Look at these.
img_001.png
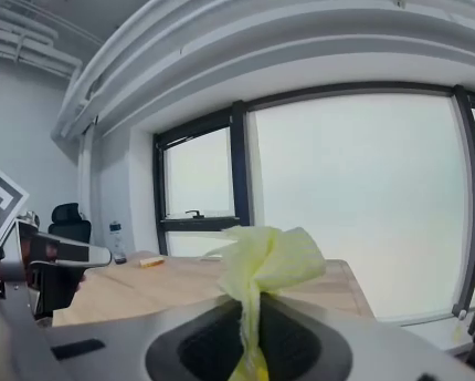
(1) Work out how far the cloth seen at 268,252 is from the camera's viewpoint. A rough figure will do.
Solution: 0.10 m
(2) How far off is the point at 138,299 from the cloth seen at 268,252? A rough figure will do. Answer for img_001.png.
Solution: 0.60 m
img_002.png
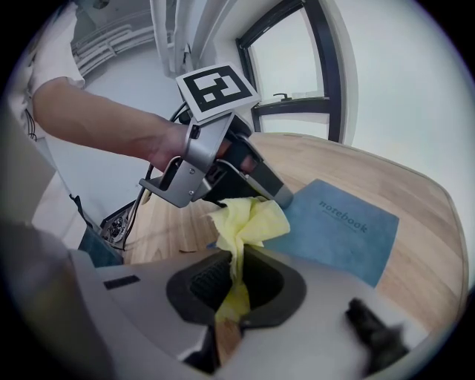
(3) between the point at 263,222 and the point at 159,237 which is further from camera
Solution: the point at 159,237
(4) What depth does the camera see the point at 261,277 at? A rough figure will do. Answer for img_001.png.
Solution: 0.09 m
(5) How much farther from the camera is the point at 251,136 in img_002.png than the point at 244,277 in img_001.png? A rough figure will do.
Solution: 0.55 m
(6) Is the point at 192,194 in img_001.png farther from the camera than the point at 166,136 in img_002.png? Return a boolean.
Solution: true
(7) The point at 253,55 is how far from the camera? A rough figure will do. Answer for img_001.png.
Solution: 0.89 m
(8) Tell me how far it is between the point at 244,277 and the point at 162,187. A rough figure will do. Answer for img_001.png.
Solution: 1.64 m
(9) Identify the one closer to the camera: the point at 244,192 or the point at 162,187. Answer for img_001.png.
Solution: the point at 244,192
